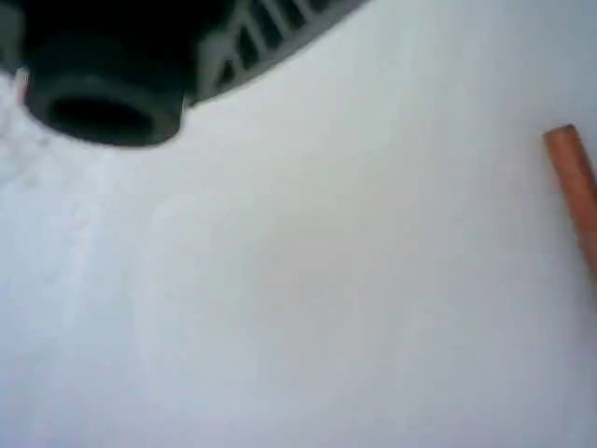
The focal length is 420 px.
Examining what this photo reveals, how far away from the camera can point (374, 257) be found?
0.237 meters

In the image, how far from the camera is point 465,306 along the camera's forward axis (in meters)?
0.234

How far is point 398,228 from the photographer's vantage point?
0.783 feet

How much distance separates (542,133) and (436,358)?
0.145m

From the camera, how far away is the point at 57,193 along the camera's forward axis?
238 mm

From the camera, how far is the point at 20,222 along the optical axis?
235 millimetres

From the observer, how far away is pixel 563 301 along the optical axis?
0.771ft

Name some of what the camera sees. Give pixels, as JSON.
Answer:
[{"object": "black hollow cylinder", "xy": [103, 97]}]

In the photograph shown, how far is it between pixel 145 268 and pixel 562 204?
0.239 meters

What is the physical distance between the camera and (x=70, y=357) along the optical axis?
0.226 meters

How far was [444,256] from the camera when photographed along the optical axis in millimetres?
237

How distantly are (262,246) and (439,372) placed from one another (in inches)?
4.66

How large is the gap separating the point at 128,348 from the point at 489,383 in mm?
195

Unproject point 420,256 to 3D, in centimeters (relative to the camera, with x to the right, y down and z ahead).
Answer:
(6.3, 1.8, 23.7)

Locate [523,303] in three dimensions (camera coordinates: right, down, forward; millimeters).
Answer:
(120, 44, 235)
